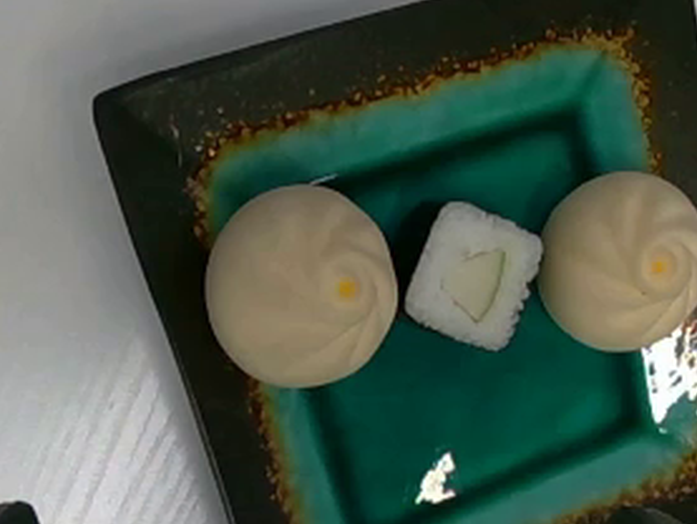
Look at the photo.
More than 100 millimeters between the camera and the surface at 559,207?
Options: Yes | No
Yes
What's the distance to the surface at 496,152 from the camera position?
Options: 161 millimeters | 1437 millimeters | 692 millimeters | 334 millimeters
334 millimeters
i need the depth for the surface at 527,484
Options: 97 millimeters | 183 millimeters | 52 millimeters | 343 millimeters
343 millimeters
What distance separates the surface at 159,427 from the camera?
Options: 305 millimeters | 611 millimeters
305 millimeters
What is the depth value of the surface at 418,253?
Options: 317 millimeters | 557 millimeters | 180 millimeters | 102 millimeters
317 millimeters
